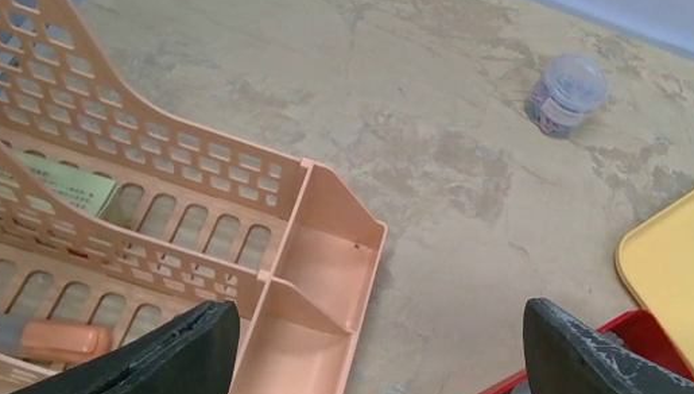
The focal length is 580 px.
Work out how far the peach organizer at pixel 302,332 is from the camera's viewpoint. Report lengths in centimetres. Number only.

38.0

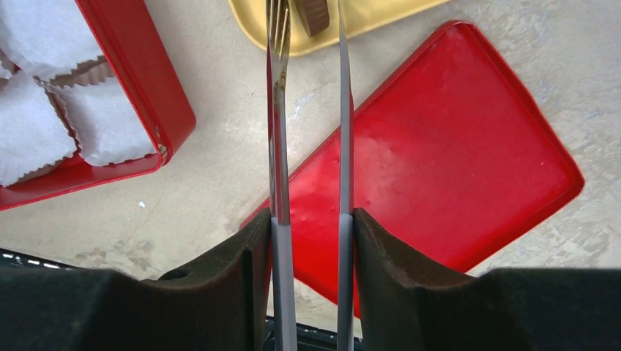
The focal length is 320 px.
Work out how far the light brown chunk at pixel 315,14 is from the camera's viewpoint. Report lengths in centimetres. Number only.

18.6

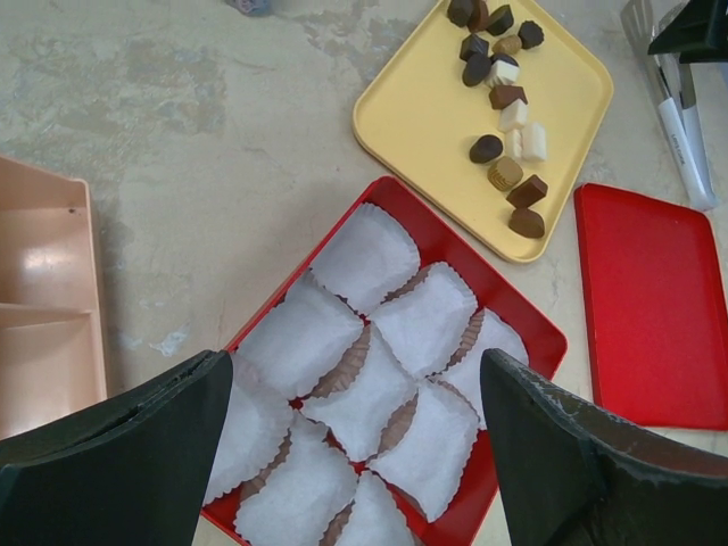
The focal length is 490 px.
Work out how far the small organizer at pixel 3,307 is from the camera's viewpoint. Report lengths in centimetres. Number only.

24.1

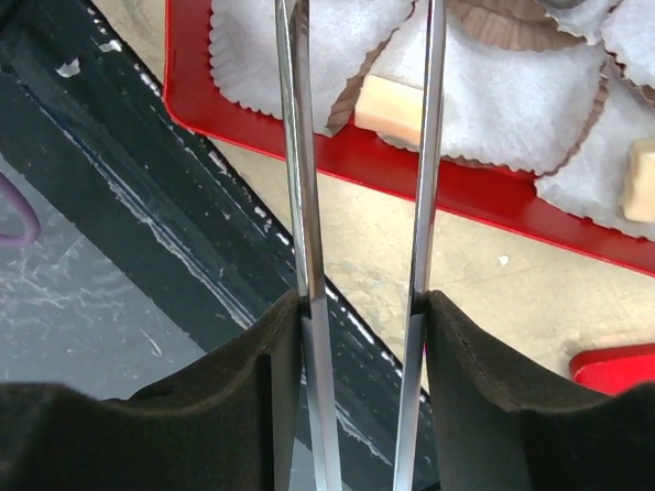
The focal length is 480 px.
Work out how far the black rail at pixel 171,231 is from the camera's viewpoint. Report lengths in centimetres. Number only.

29.6

